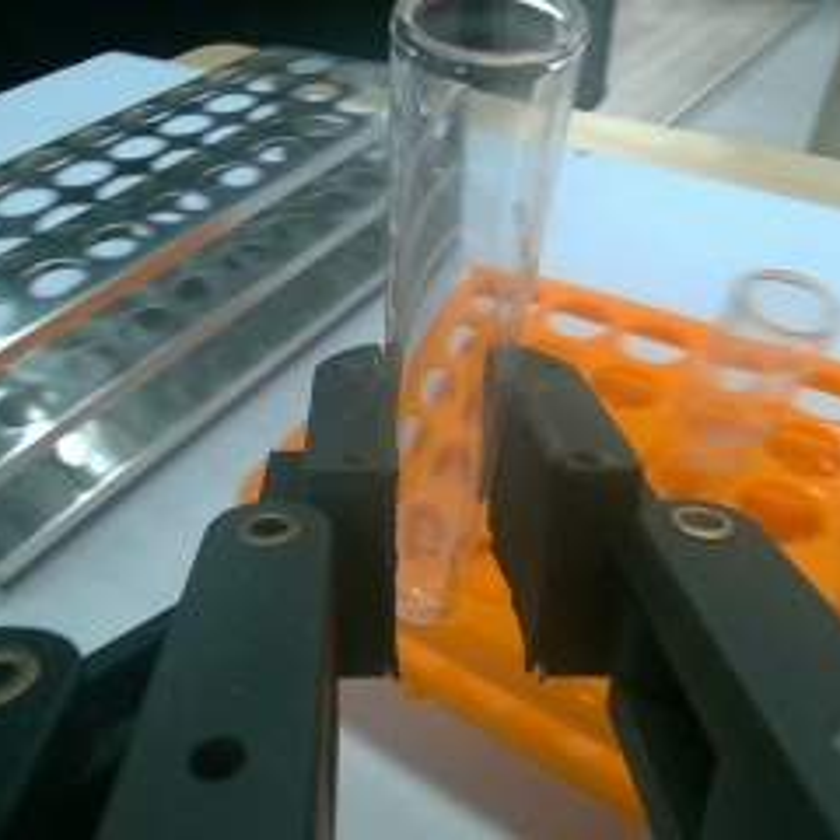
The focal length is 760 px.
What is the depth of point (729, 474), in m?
0.174
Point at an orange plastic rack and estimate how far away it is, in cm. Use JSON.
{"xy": [803, 488], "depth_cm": 16.9}
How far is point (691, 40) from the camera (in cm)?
255.5
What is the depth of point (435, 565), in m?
0.100
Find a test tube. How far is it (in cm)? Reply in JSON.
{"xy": [747, 390], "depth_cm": 18.2}
